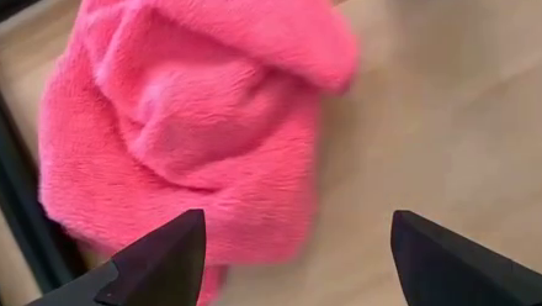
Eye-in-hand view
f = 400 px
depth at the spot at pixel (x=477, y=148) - 9.4 inches.
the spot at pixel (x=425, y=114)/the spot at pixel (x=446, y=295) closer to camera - The spot at pixel (x=446, y=295).
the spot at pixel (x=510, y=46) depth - 9.6 inches.
